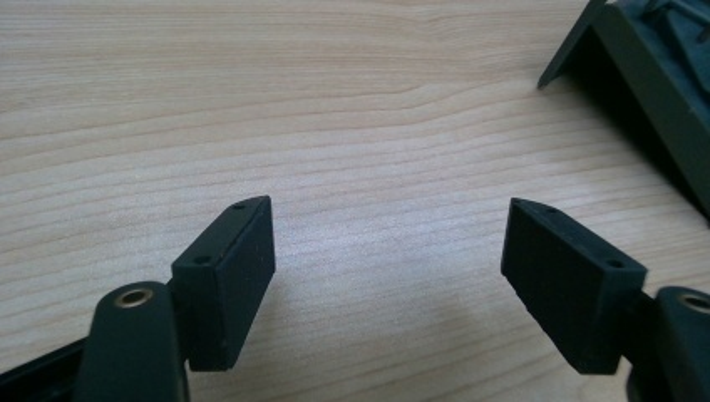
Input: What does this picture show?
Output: Two dark gripper fingers are held apart over a pale wood-grain surface, with part of a dark, angular object in the top right corner.
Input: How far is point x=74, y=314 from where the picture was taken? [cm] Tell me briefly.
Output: About 10.5 cm.
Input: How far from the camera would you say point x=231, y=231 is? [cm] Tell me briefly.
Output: Around 7.5 cm.
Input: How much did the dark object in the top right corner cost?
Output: Can't tell from the photo.
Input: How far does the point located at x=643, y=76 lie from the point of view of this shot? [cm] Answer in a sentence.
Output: I'd estimate 13.8 cm.
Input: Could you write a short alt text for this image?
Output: Open black gripper jaws above a light wood-grain surface, with a dark object at the upper right.
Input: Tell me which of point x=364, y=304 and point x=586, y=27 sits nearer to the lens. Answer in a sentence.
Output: The nearer one is point x=364, y=304.
